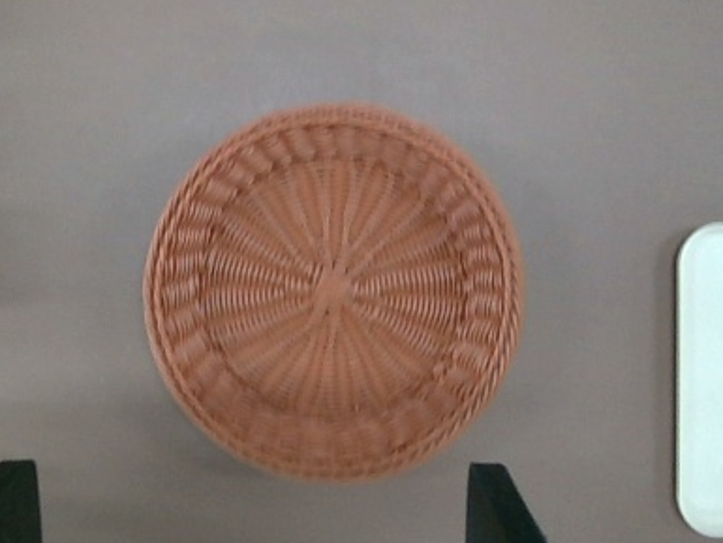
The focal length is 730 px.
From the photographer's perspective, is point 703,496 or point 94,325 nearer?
point 94,325

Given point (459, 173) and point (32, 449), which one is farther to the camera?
point (32, 449)

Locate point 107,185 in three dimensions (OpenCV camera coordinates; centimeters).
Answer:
(-21.4, -7.3, 59.9)

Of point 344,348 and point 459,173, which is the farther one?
point 344,348

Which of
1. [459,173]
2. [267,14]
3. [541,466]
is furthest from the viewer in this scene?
[541,466]

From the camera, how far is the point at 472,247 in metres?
0.593

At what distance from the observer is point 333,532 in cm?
63.3

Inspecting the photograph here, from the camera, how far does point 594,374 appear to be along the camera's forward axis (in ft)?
2.103

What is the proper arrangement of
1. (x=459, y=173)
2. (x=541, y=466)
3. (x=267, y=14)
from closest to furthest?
(x=459, y=173), (x=267, y=14), (x=541, y=466)

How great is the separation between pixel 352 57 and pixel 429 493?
1.236 feet

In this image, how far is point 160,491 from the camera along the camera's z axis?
619 mm

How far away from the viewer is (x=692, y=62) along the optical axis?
63.1cm

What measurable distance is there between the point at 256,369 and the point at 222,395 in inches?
1.41

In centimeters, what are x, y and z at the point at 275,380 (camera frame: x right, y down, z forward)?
(-7.3, 9.0, 60.7)

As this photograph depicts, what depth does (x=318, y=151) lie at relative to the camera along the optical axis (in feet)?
1.927

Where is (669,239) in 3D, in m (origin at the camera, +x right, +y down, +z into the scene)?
(0.262, -0.028, 0.639)

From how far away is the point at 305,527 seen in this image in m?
0.630

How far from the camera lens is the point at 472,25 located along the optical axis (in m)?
0.614

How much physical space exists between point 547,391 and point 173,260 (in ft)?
1.094

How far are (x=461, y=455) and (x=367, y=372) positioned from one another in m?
0.111

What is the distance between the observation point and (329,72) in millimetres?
607

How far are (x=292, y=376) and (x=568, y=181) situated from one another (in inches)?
11.25

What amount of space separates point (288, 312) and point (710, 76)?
0.412m
